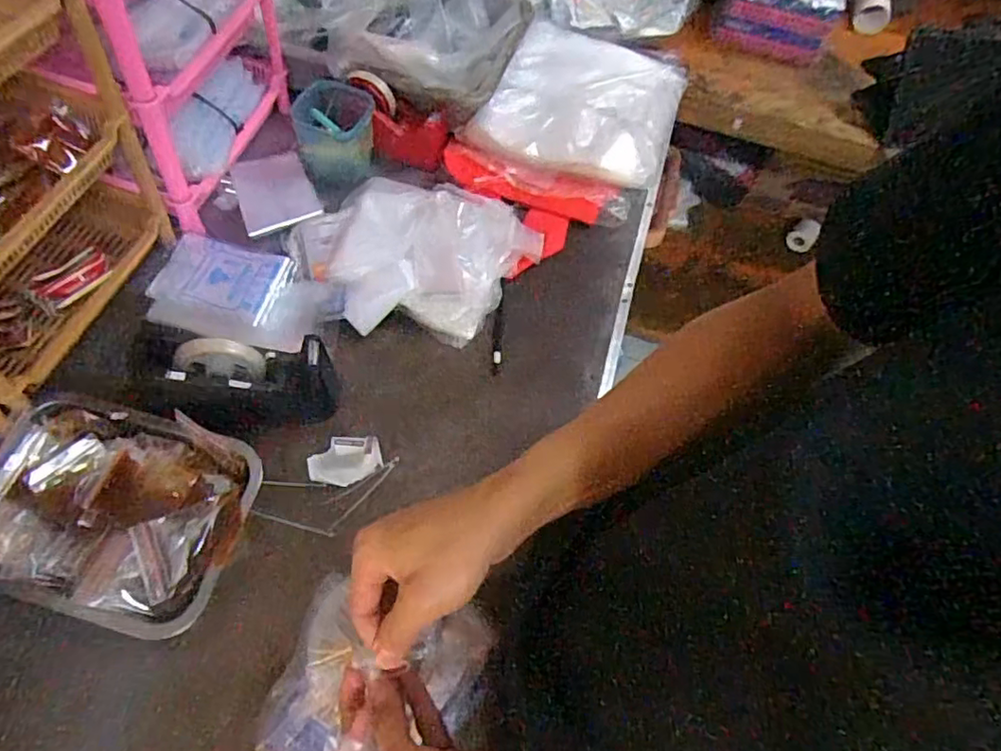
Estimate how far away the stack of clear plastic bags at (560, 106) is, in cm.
95.6
